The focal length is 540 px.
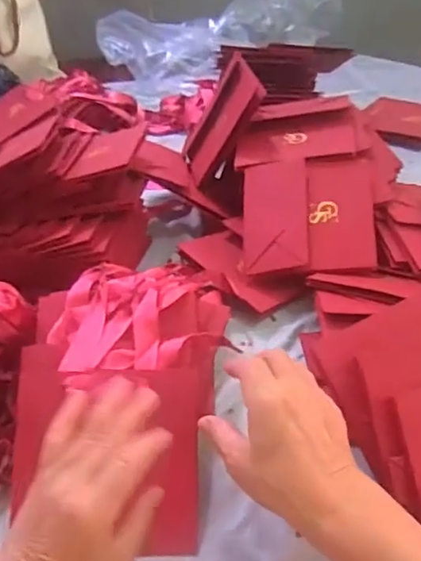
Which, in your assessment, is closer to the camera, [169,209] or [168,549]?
[168,549]

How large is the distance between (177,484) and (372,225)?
0.349 metres

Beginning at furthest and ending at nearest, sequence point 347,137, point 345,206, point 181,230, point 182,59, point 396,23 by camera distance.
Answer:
point 396,23 → point 182,59 → point 181,230 → point 347,137 → point 345,206

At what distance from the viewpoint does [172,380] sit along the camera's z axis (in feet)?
1.402

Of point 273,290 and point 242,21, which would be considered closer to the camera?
point 273,290

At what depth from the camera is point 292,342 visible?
1.794 ft

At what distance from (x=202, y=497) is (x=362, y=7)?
1.529 m

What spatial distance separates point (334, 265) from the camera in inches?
22.76

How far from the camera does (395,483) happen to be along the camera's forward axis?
0.371m

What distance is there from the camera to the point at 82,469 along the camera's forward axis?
339 mm

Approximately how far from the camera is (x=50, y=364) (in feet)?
1.452

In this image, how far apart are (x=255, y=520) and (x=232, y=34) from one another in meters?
1.097

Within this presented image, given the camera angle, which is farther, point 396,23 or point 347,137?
point 396,23

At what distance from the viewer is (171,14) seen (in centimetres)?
135.9

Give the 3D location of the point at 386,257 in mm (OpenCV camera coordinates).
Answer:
(191, -22, 584)

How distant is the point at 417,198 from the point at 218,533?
1.453 ft

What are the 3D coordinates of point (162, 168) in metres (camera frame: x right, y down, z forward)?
(-0.059, -0.136, 0.708)

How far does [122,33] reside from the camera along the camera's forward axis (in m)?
1.154

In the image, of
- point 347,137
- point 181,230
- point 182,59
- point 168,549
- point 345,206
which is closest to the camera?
point 168,549

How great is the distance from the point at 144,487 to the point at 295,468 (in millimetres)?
107

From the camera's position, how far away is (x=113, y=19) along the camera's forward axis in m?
1.135

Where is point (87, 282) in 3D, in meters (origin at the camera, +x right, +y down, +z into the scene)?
(-0.110, 0.005, 0.499)

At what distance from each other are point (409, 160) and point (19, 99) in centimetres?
66.7
